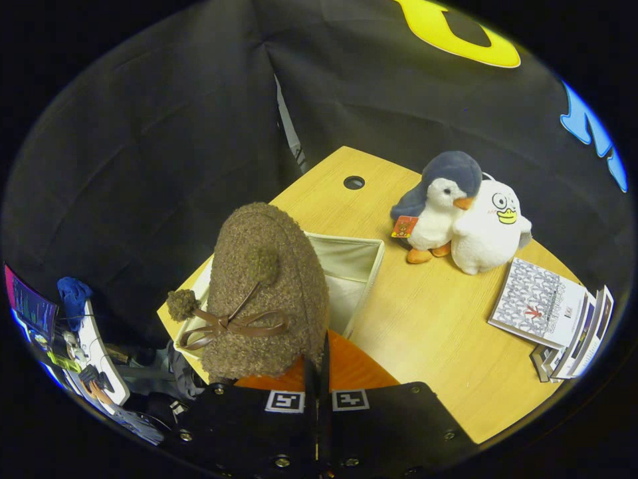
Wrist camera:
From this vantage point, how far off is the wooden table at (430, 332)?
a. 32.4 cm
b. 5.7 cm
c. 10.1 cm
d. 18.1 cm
a

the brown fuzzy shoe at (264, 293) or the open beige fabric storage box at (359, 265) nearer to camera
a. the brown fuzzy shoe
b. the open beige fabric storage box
a

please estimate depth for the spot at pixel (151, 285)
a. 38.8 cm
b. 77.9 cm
b

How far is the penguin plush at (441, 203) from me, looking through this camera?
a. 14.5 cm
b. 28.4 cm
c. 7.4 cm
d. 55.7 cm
b

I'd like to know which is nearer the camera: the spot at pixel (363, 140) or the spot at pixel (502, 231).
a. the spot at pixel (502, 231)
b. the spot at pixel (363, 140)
a

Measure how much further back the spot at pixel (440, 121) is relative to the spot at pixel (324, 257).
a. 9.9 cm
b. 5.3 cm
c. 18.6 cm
a

